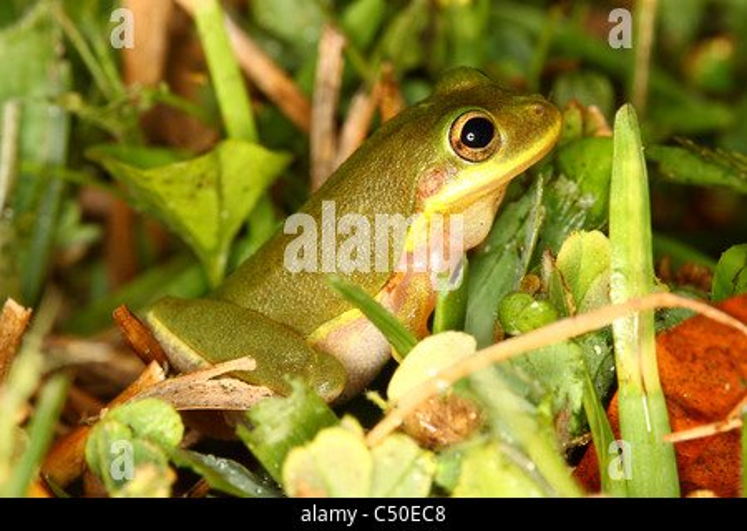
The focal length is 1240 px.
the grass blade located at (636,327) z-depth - 7.7 cm
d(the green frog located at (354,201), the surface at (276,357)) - 1.3 cm
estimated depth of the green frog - 9.3 cm
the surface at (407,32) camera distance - 11.2 cm
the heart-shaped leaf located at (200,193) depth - 10.0 cm
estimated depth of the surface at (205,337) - 8.9 cm
